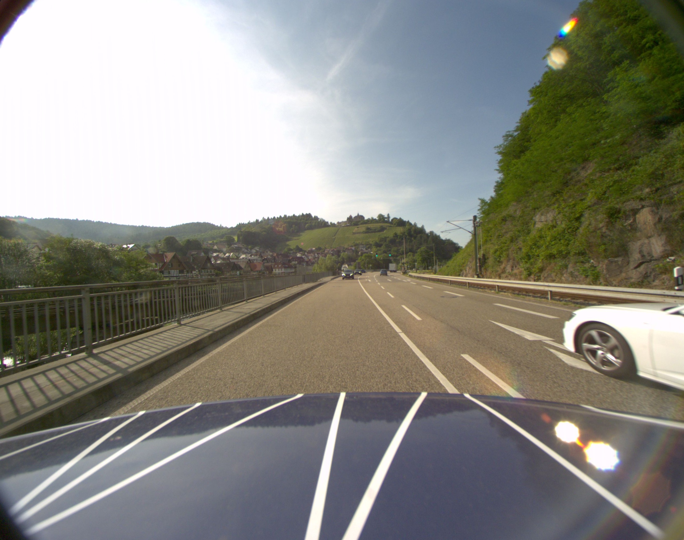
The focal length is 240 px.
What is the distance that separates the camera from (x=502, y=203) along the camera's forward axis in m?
35.7

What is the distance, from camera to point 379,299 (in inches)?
478

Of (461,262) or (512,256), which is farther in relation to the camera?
(461,262)

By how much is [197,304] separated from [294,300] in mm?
6311

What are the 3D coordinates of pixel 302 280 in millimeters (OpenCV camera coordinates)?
(-4095, 780, 23801)

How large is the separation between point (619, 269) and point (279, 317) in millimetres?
18242

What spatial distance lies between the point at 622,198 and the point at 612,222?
4.33 feet

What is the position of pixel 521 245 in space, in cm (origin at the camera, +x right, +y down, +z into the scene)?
(1629, -253, 2199)

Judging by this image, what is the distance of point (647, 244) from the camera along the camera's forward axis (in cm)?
1212

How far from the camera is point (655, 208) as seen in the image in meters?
11.7

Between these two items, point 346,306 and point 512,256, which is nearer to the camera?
point 346,306

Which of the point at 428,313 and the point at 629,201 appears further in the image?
the point at 629,201

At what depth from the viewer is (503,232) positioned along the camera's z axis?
990 inches

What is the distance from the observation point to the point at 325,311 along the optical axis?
32.1 feet

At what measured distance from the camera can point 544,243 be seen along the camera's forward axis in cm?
1878

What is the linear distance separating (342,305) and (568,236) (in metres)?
17.3

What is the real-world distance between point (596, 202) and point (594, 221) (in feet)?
5.54

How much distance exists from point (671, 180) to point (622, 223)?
2.43 meters

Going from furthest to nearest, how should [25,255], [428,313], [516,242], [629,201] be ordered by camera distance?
[25,255] → [516,242] → [629,201] → [428,313]

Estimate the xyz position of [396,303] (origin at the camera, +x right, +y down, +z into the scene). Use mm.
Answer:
(2358, 1376, 10678)

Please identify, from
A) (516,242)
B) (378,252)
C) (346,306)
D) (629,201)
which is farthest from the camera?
(378,252)

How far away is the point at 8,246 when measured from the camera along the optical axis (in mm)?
32315

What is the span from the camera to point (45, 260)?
36.6 metres
